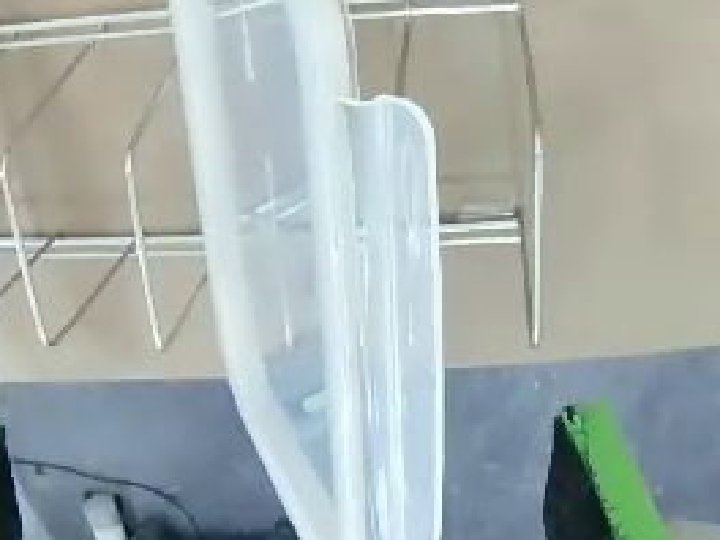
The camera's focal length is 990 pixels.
Q: What distance is the surface at (707, 124) from the camera at? Reply in plain English.
A: The distance between the lens and the surface at (707, 124) is 34.5 centimeters.
Q: Which is further into the scene, the surface at (508, 448) or the surface at (685, 295)? Reply in plain English.
A: In terms of distance to the camera, between the surface at (508, 448) and the surface at (685, 295) the larger belongs to the surface at (508, 448).
Q: Next: the surface at (560, 45) or the surface at (519, 309), which is closer to the camera? Reply in plain English.
A: Comparing the surface at (560, 45) with the surface at (519, 309), the nearer to the camera is the surface at (560, 45).
